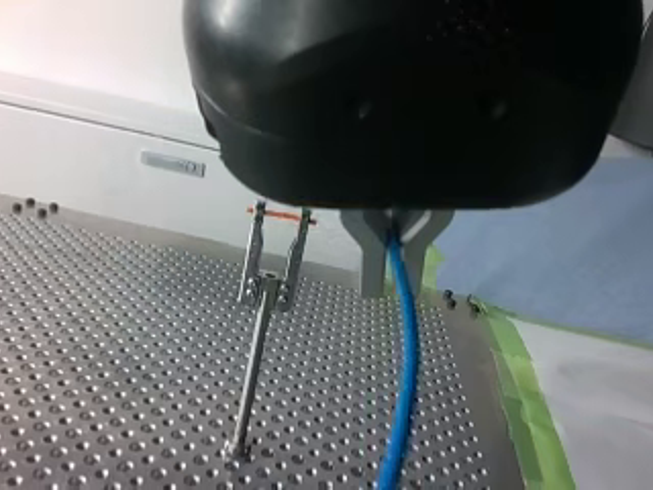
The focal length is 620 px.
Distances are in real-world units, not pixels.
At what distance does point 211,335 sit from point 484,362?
0.27m

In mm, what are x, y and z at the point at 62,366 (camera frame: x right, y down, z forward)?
(-191, 88, 453)

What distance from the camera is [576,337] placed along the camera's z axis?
2.445 ft

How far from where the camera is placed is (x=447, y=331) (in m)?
0.66

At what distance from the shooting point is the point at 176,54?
1415 millimetres

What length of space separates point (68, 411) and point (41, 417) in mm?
16

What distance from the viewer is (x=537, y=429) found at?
50.6 cm

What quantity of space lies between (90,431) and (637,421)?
475 mm

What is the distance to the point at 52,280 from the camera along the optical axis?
58.4 centimetres

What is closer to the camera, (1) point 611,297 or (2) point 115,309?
(2) point 115,309

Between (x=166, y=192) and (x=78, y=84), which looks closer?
(x=166, y=192)

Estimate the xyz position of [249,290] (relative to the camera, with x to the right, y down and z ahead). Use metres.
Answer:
(-0.045, 0.027, 0.367)

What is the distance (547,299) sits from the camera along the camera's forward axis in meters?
0.93

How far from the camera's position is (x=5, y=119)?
1.22m

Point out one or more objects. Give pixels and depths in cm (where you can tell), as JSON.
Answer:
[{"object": "table", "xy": [56, 358], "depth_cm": 46.3}, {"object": "blue cable", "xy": [409, 346]}, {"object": "post", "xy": [249, 372], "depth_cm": 38.5}]

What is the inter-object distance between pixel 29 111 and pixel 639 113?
3.954 feet

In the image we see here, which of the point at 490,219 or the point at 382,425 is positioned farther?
the point at 490,219

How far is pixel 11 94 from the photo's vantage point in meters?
1.23
